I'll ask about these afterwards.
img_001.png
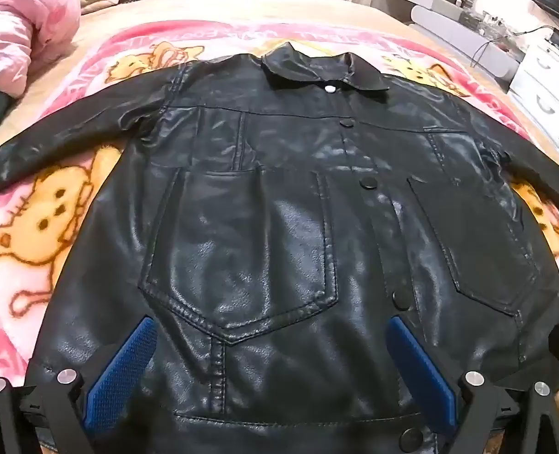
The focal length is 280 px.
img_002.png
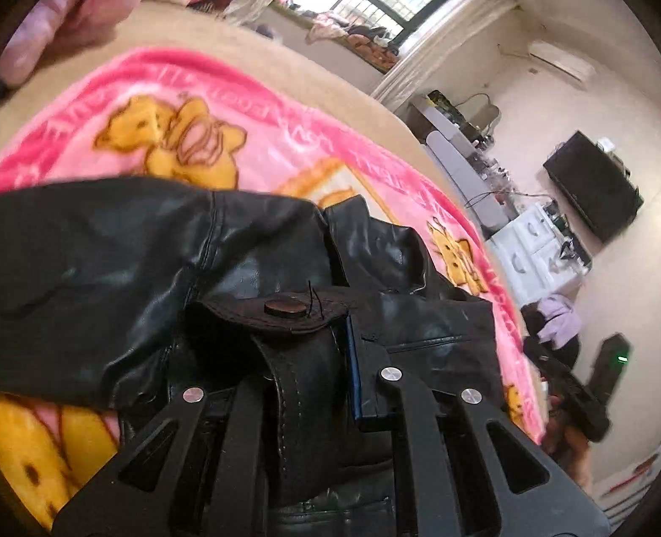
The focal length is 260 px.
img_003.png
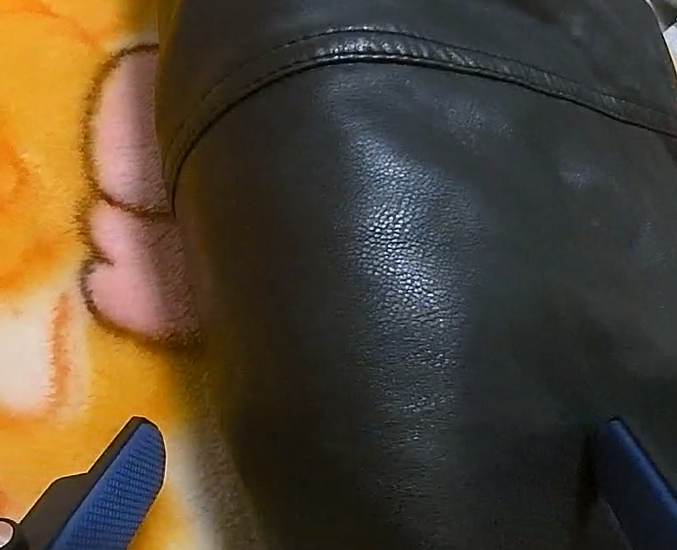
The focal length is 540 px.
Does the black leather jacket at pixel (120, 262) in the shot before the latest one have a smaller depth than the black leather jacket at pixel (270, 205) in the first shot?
Yes
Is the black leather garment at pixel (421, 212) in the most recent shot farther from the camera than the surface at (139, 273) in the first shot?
No
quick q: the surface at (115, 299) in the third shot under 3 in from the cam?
No
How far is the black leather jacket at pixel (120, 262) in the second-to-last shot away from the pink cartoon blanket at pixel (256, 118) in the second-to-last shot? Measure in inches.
Roughly 13.1 in
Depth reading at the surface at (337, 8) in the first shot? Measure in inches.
Roughly 39.7 in
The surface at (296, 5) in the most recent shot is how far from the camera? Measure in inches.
Roughly 4.2 in
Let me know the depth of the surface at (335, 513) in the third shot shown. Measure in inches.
Roughly 3.5 in
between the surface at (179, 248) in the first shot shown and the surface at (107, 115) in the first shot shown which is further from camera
The surface at (107, 115) in the first shot shown
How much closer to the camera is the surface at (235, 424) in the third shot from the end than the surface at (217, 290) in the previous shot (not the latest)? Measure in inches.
1.8 in
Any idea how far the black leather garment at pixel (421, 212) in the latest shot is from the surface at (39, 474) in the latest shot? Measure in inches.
Roughly 4.7 in
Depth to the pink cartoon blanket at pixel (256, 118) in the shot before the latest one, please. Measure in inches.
Roughly 14.0 in
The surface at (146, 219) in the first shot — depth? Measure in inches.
Roughly 7.5 in
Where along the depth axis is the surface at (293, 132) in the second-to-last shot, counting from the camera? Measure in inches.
Roughly 15.9 in
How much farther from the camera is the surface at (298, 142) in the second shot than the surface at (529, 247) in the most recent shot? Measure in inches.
11.5 in
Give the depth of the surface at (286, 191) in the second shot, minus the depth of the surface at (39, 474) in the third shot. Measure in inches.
7.1 in
